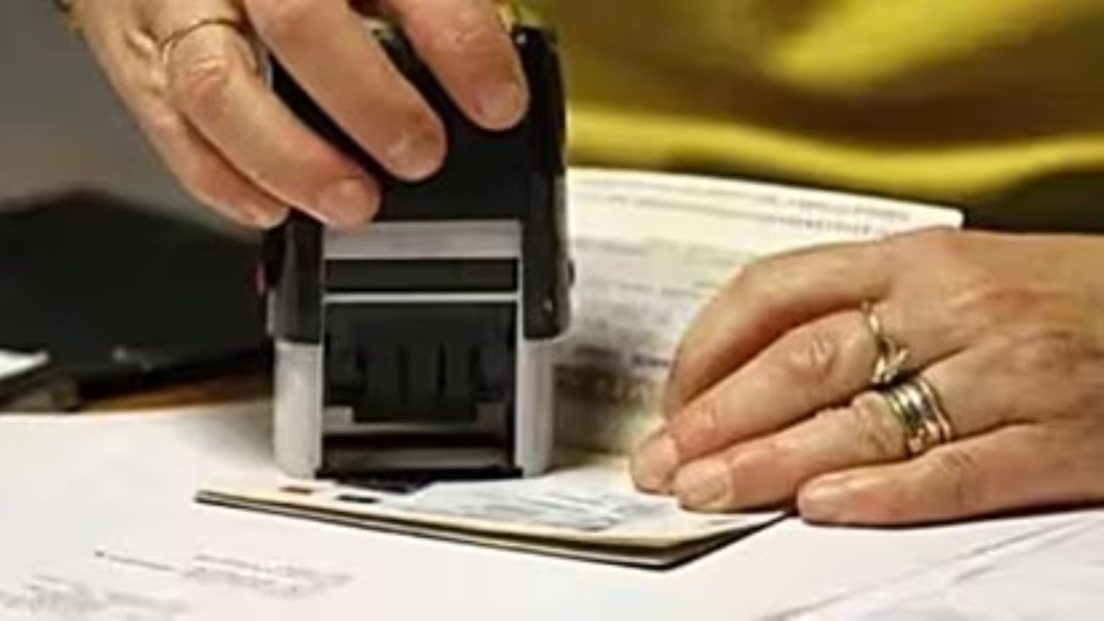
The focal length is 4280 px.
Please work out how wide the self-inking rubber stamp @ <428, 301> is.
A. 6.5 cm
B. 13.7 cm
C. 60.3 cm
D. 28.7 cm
A
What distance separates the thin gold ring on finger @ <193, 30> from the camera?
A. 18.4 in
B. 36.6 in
B
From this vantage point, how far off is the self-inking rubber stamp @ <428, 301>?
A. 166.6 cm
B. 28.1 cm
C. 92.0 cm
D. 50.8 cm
C
